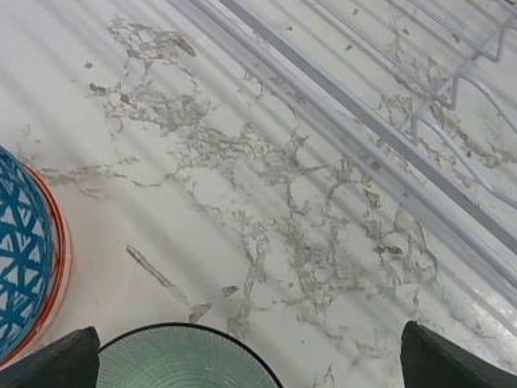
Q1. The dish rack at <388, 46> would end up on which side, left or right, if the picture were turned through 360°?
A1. Right

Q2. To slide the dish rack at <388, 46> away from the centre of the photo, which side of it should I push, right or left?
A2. Left

